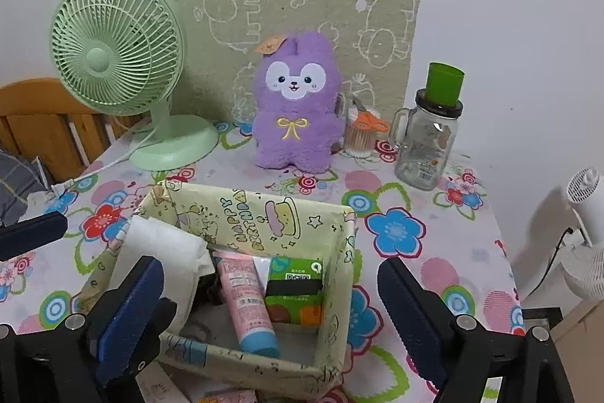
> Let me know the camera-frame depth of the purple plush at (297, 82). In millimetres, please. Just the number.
424
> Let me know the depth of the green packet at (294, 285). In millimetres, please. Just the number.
267
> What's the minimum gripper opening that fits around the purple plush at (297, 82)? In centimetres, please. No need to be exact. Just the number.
12
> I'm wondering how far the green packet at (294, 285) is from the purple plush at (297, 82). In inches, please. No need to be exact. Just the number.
12
